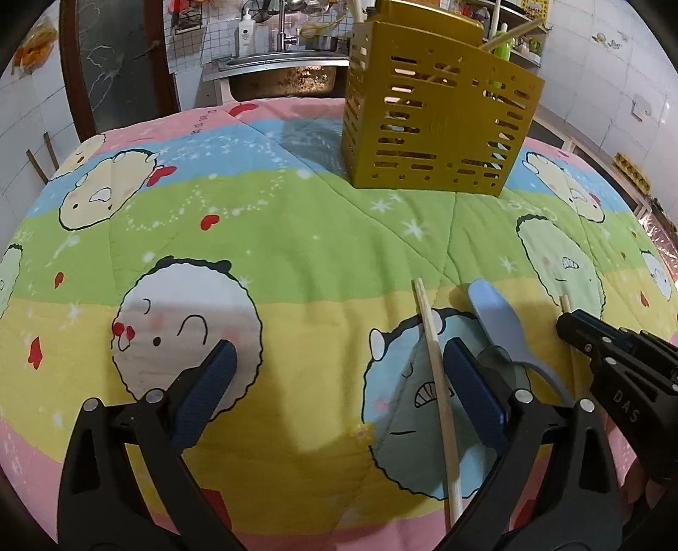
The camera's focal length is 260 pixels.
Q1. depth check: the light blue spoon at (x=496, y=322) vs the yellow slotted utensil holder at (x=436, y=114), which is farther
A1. yellow slotted utensil holder

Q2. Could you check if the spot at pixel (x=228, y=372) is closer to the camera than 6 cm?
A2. no

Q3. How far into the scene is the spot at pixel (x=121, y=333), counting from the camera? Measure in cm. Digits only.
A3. 10.8

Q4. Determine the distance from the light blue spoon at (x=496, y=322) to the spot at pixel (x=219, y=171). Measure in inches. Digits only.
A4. 9.1

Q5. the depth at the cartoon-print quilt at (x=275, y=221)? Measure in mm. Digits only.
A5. 166

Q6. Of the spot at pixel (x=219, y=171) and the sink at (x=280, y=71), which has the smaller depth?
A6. spot at pixel (x=219, y=171)

